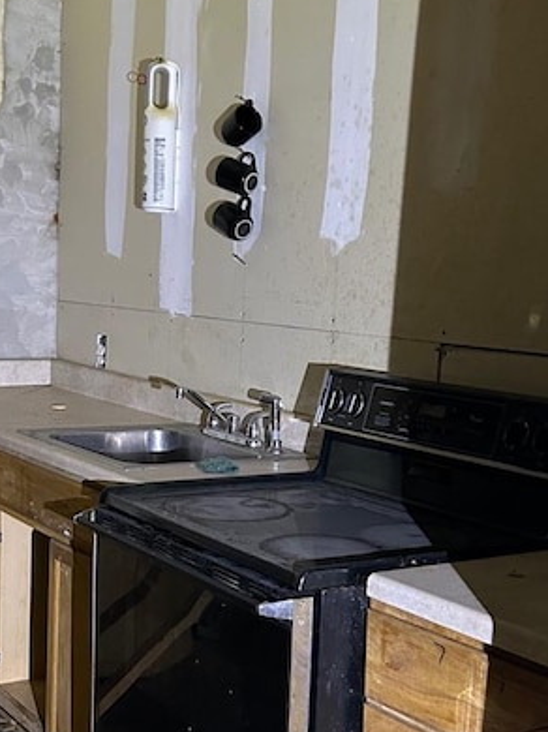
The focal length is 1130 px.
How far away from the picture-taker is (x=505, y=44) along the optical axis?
2.29 m

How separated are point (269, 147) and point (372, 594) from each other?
5.08 ft

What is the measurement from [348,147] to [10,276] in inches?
65.8

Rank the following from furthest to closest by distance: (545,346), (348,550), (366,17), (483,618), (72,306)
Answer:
(72,306) > (366,17) > (545,346) > (348,550) > (483,618)

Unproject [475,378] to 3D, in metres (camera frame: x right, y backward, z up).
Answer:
(0.41, -2.34, -0.03)

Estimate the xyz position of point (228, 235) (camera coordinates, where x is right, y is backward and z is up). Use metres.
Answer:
(-0.12, -3.05, 0.34)

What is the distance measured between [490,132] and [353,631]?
109 cm

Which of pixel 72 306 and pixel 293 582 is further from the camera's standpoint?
pixel 72 306

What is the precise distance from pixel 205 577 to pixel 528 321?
2.73 feet

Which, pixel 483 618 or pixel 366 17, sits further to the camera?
pixel 366 17

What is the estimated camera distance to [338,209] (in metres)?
2.73

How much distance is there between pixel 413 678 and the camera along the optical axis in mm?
1648

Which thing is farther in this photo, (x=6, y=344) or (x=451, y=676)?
(x=6, y=344)

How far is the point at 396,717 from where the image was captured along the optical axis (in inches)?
66.2

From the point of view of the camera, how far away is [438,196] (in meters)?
2.45

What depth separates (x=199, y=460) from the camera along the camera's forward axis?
9.32ft

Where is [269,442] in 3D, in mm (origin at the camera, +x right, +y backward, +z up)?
(-13, -2815, -190)

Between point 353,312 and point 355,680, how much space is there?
44.5 inches

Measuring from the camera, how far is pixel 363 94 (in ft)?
8.70

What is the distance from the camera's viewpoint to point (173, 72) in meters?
3.30

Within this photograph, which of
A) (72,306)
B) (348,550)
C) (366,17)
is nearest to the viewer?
(348,550)

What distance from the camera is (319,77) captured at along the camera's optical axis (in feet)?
9.14

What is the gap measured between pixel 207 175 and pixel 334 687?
1805 millimetres
